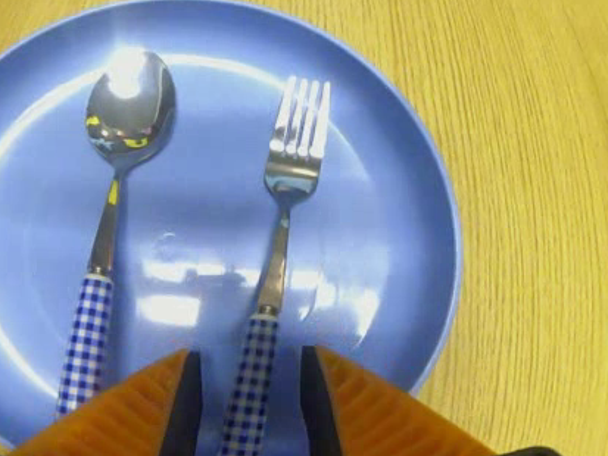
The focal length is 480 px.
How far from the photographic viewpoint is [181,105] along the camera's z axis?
0.599 feet

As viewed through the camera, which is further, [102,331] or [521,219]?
[521,219]

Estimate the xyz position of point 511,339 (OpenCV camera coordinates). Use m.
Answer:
(0.088, 0.056, 0.188)

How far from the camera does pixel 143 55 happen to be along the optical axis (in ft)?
0.579

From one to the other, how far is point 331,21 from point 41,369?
21.7cm

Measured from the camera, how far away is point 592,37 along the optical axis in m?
0.246

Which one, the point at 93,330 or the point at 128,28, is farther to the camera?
the point at 128,28

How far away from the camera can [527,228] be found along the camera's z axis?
20.2 centimetres

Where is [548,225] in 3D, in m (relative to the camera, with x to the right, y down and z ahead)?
(0.113, 0.002, 0.204)

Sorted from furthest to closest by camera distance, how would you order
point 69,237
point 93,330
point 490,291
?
point 490,291 > point 69,237 > point 93,330

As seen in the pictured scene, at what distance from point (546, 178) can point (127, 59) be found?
7.85 inches

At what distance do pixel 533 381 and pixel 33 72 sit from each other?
10.10 inches

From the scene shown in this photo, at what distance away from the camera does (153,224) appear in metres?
0.171

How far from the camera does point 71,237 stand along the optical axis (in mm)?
162

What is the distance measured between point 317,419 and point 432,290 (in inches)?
2.66

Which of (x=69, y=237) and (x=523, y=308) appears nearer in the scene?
(x=69, y=237)

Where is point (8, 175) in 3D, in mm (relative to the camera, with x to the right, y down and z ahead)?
(-113, -20, 160)

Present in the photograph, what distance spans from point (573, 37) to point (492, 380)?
0.229 metres

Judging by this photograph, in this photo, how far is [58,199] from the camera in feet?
0.538

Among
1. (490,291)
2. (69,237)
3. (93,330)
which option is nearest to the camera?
(93,330)

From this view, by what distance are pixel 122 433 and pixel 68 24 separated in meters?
0.168

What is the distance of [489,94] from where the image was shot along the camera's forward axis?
0.219m

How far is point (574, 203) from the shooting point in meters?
0.210
